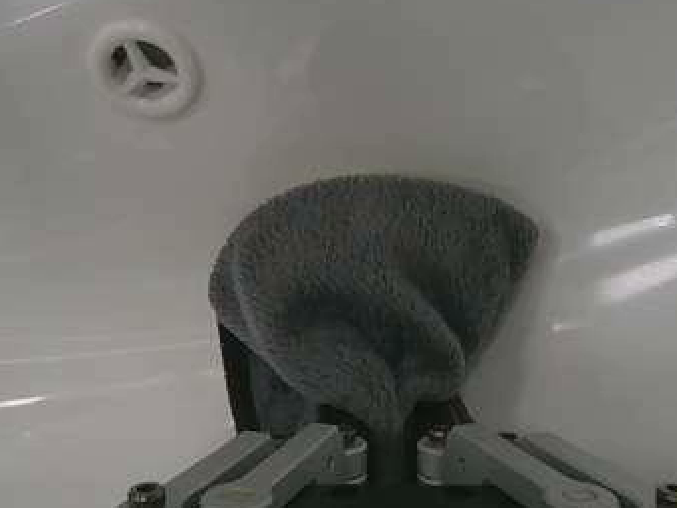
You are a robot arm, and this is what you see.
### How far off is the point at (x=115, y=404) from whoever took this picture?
It's about 0.261 m away.

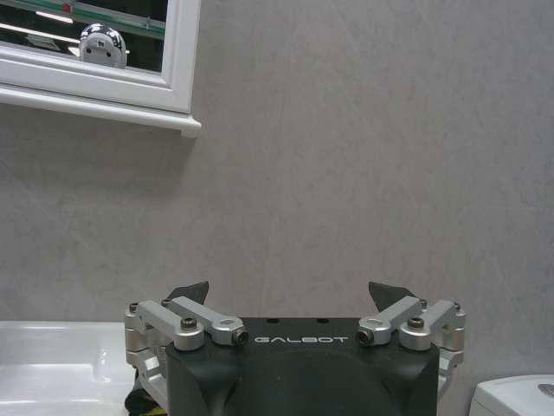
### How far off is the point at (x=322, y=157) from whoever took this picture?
It's about 0.721 m away.

